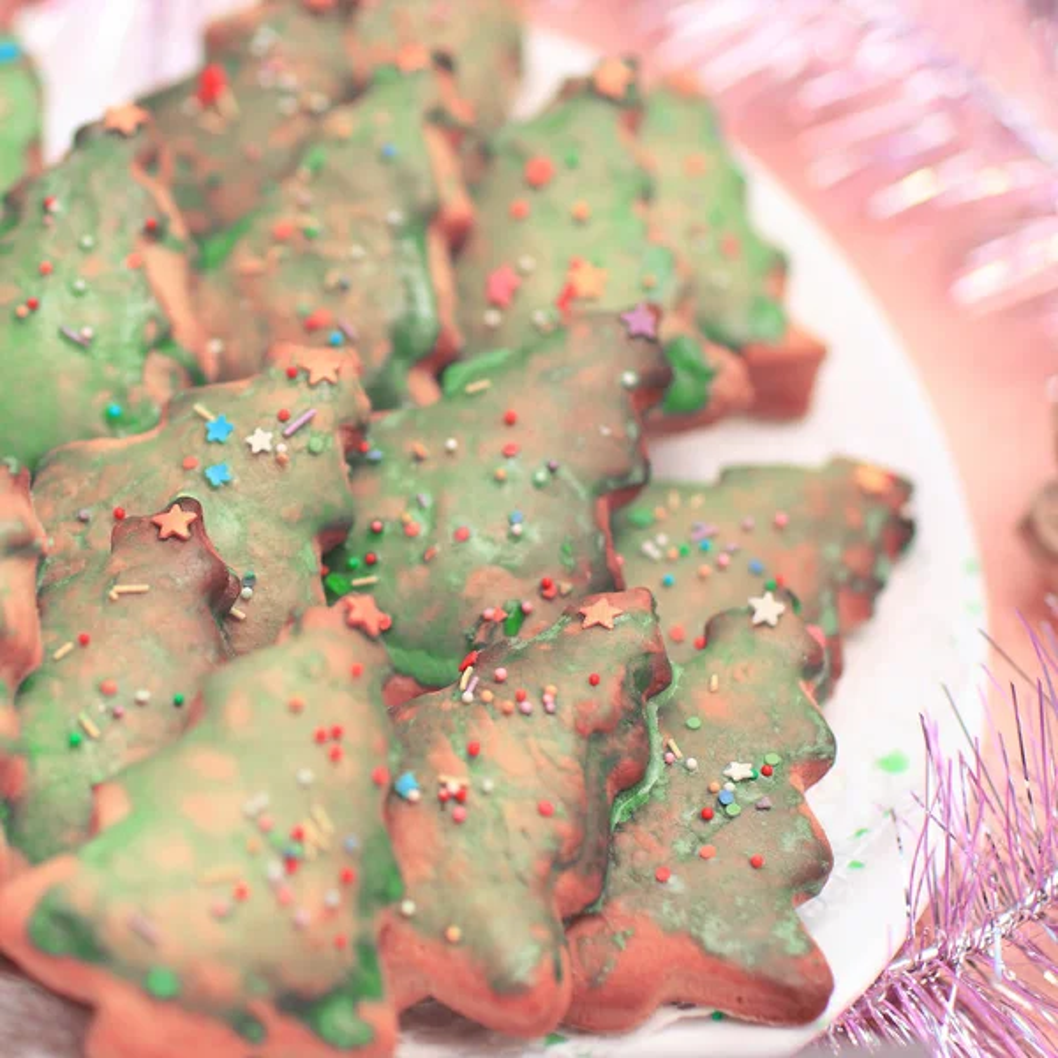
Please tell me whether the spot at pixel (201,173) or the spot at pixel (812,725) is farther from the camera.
spot at pixel (201,173)
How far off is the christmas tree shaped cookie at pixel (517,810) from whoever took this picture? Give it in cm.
34.9
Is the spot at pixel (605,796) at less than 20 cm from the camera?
no
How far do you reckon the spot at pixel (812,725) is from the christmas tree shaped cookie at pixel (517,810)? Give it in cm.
6.3
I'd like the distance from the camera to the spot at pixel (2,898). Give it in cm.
32.3
